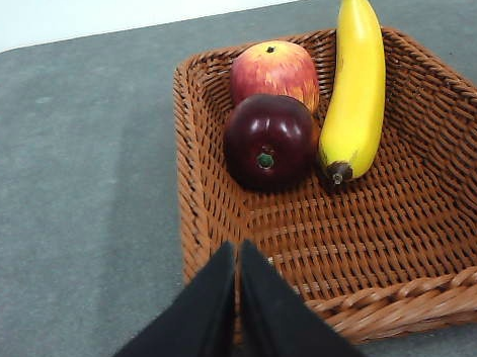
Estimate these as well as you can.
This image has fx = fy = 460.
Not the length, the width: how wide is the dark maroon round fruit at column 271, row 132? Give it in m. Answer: Looks like 0.060 meters.
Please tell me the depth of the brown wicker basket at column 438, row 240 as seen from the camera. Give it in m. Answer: It's 0.262 meters away.
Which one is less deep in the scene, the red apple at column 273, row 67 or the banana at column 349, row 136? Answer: I'd say the banana.
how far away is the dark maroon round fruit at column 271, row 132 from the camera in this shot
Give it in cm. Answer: I'd estimate 28.6 centimeters.
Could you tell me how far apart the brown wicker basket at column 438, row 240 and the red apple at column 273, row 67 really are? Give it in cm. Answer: About 16.0 centimeters, straight-line.
